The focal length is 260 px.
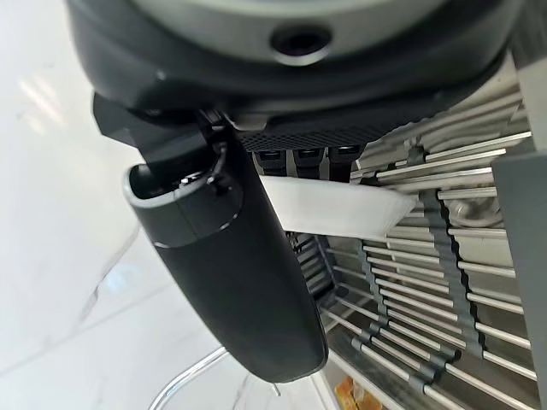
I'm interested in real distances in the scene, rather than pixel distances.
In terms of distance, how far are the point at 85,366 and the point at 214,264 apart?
45.5cm

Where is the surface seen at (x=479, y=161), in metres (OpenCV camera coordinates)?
(0.140, -0.036, 0.172)

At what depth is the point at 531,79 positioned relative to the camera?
0.08m

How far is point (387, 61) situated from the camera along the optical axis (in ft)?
0.15

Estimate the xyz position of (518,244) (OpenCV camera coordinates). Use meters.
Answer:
(0.102, 0.012, 0.105)

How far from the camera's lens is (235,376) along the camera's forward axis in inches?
17.80

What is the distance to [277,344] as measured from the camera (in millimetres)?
76

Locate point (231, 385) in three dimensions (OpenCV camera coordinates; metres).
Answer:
(-0.072, 0.300, 0.450)

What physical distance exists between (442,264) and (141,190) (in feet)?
0.85

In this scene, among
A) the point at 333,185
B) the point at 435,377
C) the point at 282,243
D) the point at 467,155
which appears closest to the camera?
the point at 282,243

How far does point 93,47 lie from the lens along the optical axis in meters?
0.04

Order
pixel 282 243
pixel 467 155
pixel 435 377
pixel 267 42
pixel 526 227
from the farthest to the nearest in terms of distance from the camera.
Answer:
pixel 435 377 → pixel 467 155 → pixel 526 227 → pixel 282 243 → pixel 267 42

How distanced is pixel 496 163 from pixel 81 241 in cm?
45.7

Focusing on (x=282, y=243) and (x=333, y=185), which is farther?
(x=333, y=185)

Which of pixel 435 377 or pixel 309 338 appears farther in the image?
pixel 435 377

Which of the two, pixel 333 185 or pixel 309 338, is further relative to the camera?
pixel 333 185

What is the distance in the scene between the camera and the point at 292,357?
79 millimetres

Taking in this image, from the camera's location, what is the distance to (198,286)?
2.49 inches

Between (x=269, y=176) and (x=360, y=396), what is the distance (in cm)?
47.5

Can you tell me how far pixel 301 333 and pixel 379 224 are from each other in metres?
0.11

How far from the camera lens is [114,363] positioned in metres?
0.39

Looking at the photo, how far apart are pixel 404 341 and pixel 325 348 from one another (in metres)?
0.26

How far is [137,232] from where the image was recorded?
39.7cm
